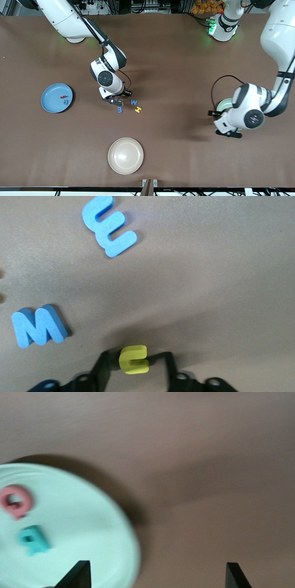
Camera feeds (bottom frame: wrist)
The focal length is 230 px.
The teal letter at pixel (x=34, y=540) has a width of 24 millimeters.
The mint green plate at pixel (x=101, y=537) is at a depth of 257 millimeters.
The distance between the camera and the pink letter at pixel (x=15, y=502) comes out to 237 millimeters.
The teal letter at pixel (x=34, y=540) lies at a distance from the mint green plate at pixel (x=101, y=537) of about 73 millimeters.
